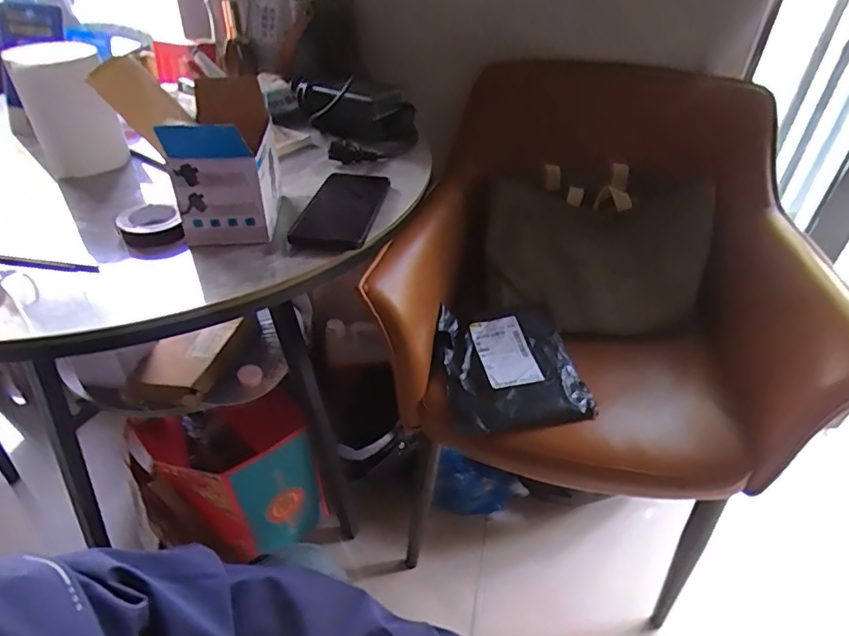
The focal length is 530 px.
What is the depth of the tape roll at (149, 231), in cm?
54.5
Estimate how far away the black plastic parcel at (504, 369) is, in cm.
75.6
